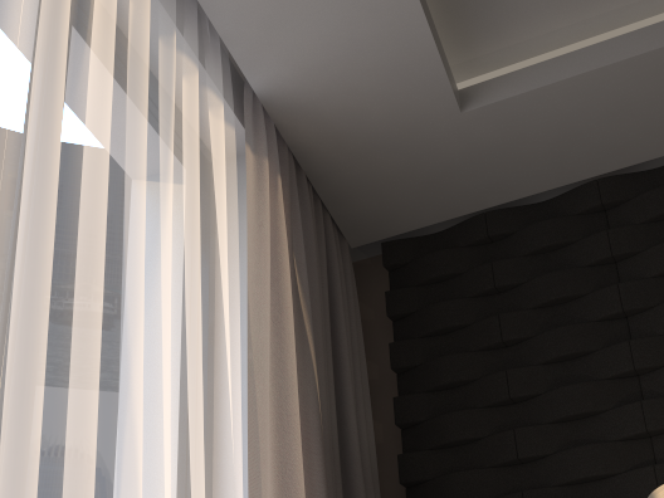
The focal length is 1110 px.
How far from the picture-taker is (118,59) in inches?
95.7

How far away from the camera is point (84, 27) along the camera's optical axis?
223 centimetres

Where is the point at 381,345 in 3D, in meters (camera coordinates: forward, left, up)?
(3.88, -0.18, -0.34)

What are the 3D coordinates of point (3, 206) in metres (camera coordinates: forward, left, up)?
(1.85, 0.54, 0.07)

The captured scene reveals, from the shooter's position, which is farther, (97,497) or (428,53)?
(428,53)

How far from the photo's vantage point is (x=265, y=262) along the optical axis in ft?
9.81

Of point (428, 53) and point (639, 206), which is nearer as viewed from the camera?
point (428, 53)

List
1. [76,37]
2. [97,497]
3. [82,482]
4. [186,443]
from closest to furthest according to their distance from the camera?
[82,482] → [97,497] → [76,37] → [186,443]

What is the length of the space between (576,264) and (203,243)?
1.41 metres

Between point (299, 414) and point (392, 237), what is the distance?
124 cm

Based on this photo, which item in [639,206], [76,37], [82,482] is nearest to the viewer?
[82,482]

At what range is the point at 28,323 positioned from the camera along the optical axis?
1.78m

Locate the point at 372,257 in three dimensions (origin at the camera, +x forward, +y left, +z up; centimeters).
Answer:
(406, -15, -3)

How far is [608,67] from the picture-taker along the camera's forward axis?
10.4 ft

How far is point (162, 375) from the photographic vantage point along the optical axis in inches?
89.4

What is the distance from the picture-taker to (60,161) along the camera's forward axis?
2084 millimetres

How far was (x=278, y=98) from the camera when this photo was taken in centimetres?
325

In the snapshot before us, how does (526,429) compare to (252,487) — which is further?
(526,429)

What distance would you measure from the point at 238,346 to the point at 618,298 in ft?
4.26

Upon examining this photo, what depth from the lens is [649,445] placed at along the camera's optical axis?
127 inches

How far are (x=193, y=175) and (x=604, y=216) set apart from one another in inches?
62.1

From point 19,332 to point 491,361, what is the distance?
2095 millimetres

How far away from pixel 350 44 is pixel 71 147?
1.16 m
